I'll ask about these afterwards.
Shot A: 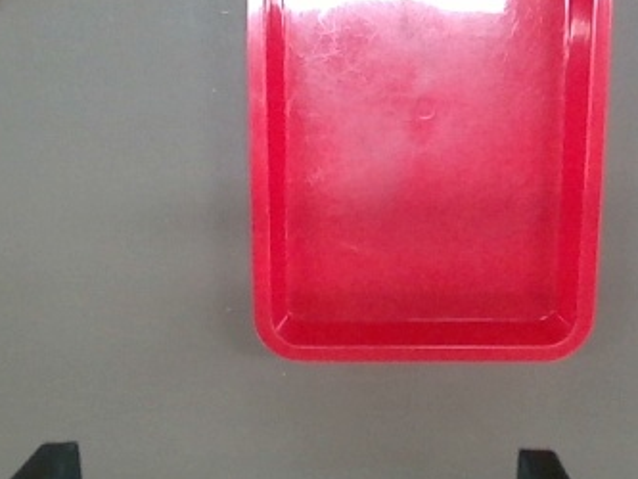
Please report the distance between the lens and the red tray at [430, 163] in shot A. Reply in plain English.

57.9 cm from the camera.

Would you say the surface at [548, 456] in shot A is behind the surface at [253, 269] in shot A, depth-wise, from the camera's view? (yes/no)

No.

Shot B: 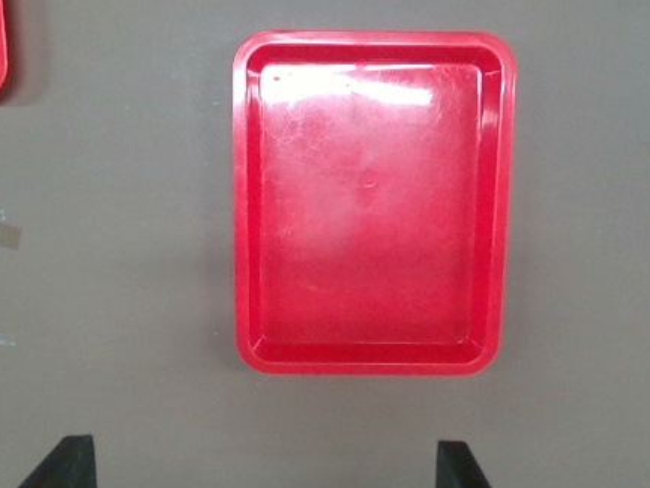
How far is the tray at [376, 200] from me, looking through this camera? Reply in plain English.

I'd estimate 58.9 cm.

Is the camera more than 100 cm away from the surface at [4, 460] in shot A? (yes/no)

No.

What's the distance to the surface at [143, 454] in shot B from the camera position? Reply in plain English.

It's roughly 63.2 cm from the lens.

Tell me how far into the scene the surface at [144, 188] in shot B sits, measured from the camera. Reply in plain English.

Estimated at 58.4 cm.

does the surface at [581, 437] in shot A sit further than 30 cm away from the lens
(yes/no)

Yes.

